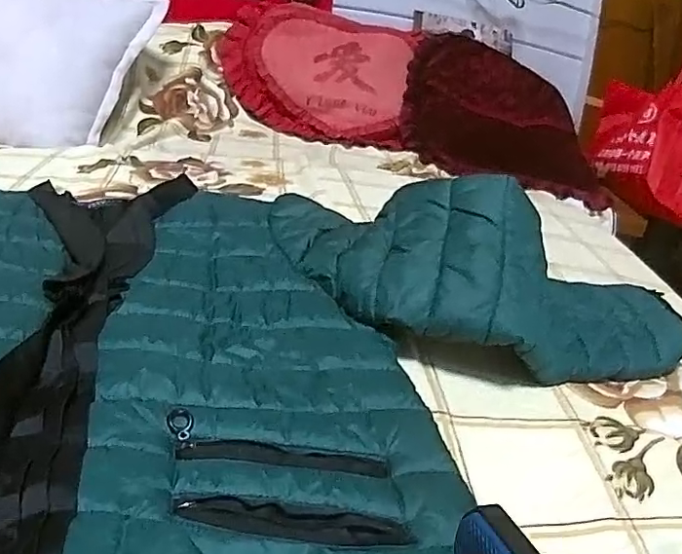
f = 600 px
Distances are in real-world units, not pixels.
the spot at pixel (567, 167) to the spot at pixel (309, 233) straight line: 35 inches.
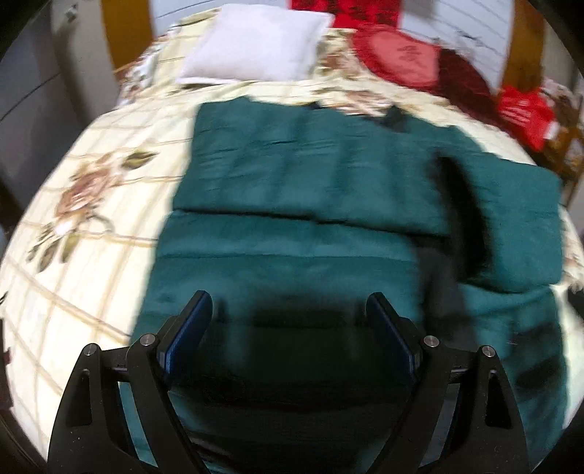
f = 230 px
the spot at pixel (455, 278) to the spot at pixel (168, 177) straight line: 13 inches.
